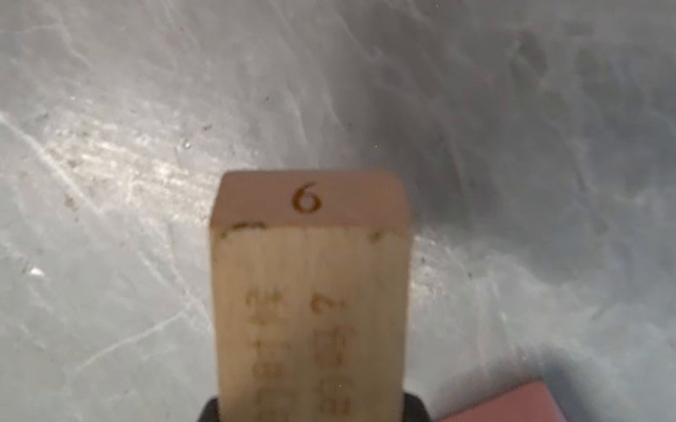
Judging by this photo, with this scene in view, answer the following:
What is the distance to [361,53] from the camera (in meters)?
0.11

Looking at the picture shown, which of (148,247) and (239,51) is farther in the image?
(148,247)

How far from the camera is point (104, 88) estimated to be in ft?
0.37

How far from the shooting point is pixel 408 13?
0.10 meters

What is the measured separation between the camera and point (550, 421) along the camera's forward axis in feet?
0.42

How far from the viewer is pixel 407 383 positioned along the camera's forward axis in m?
0.14

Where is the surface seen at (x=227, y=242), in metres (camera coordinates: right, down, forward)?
(-0.013, 0.003, 0.072)

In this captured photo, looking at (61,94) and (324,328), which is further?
(61,94)

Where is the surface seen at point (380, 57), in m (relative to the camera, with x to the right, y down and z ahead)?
(0.008, -0.027, 0.106)

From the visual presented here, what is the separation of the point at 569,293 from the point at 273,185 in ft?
0.25

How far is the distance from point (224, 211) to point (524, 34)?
0.208 feet

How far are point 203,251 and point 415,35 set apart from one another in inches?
2.42

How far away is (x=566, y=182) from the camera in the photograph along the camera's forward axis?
0.12m

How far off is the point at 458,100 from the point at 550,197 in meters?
0.03

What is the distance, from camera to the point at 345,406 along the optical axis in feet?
0.28

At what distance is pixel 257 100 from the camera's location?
0.11 meters

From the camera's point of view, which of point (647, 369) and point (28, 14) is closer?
point (28, 14)

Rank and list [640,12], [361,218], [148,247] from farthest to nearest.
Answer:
[148,247] → [640,12] → [361,218]

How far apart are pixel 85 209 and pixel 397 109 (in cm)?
6.8

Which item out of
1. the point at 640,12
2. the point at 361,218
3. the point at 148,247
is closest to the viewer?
the point at 361,218

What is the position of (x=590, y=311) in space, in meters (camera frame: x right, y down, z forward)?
(0.052, 0.018, 0.129)

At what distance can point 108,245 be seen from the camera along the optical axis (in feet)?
0.42

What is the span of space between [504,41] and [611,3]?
1.9cm
